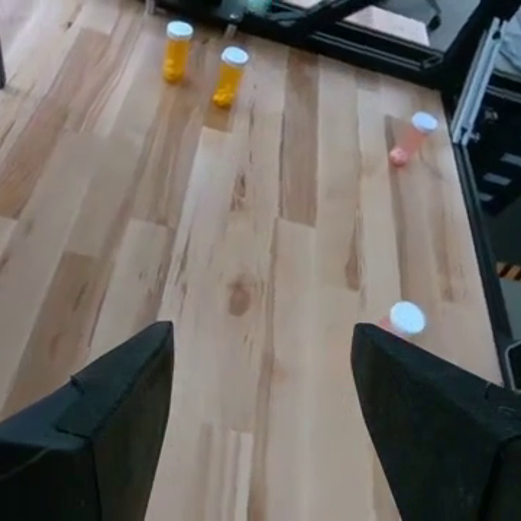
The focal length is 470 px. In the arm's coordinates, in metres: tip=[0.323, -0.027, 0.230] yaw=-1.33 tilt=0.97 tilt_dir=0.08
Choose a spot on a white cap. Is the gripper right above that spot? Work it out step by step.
White cap: pixel (407, 317)
Going straight down, the gripper lands at: (159, 502)
Error right in the picture ≈ 0.174 m
Error up in the picture ≈ 0.126 m
Picture right, in the arm's axes = (cos(yaw), sin(yaw)) = (cos(-1.33), sin(-1.33)) = (0.238, -0.971)
Picture up, in the arm's axes = (-sin(yaw), cos(yaw)) = (0.971, 0.238)
Move = error right × picture right + error up × picture up = 0.174 × (0.238, -0.971) + 0.126 × (0.971, 0.238) = (0.164, -0.139) m
Target = tip + move = (0.323, -0.027) + (0.164, -0.139) = (0.487, -0.166) m
Distance to move = √(0.164² + (-0.139)²) = 0.215 m
Lined up (within 0.02 m)? 0.215 ≥ 0.02, so no
